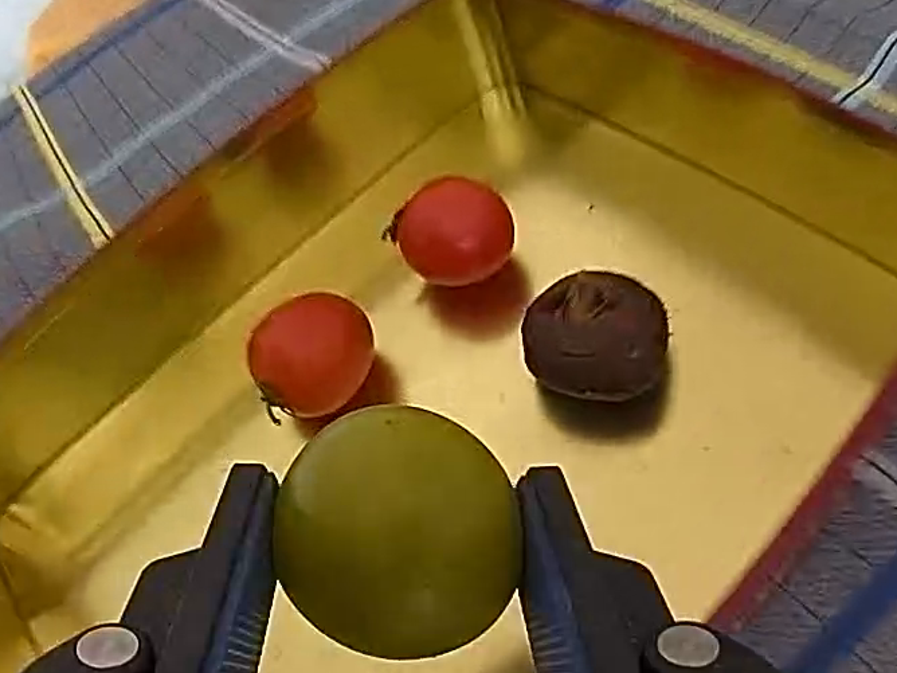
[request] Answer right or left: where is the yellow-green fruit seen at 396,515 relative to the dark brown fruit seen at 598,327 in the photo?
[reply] Left.
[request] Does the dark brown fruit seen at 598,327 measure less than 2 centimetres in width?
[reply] No.
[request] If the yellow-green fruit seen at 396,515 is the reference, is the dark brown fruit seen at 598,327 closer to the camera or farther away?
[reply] Farther.
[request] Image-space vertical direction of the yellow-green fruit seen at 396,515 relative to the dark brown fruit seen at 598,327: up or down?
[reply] Down.
